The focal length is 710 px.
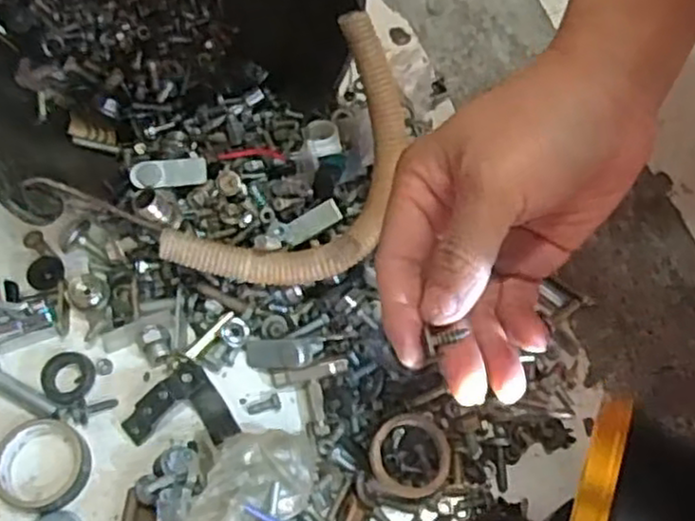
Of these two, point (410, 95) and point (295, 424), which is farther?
point (410, 95)

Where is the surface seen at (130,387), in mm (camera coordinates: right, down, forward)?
(-141, 83, 461)

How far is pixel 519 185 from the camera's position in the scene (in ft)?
0.877

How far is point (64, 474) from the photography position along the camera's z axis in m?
0.434

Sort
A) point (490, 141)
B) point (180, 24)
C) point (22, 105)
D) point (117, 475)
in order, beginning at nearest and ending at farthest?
1. point (490, 141)
2. point (117, 475)
3. point (22, 105)
4. point (180, 24)

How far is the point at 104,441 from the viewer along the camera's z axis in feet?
1.451

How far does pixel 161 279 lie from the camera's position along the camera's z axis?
1.600 ft

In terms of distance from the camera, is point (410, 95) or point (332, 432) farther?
point (410, 95)

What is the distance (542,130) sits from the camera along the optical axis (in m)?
0.266

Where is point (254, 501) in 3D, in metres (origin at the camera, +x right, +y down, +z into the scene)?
(-0.050, 0.131, 0.387)

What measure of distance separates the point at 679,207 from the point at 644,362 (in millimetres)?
134

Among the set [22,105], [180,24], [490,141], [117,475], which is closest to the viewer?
[490,141]

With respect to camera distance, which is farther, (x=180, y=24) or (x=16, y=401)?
(x=180, y=24)

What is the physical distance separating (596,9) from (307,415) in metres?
0.291

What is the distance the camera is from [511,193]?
267 millimetres

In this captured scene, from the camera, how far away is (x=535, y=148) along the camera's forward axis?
266 millimetres

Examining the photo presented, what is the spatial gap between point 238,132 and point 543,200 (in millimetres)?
300

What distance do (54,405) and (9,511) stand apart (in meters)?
0.066

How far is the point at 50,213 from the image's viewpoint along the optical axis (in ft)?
1.408

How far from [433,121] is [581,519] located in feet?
1.249

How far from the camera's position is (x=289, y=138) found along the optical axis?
20.08 inches

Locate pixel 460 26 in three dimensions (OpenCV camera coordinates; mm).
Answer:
(98, -202, 617)

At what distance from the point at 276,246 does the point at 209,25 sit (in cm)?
20.2
